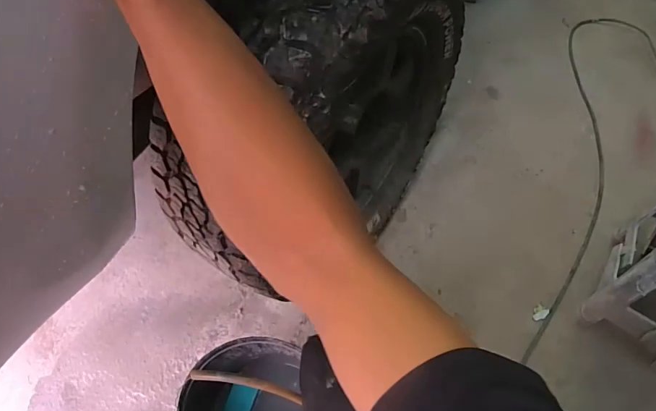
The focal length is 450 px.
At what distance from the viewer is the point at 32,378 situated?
111.2 centimetres

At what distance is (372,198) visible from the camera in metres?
1.133

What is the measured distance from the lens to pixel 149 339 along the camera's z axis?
45.98 inches

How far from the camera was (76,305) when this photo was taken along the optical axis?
1.220 m

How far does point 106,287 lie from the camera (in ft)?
4.132

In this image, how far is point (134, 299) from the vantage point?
1.232 metres

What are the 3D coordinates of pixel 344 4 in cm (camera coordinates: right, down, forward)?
(2.0, -26.6, 54.7)

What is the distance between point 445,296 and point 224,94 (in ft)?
3.546

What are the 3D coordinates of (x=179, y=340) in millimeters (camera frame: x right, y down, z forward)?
(-419, 370, 1159)

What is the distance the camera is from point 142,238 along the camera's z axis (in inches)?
51.80

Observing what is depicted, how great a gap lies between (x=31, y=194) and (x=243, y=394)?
69.7 centimetres

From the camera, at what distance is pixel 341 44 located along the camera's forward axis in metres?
0.561

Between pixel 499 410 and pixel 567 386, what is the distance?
94.7cm

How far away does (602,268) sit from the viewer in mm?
1183

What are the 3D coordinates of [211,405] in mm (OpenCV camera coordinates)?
(-255, 425, 869)
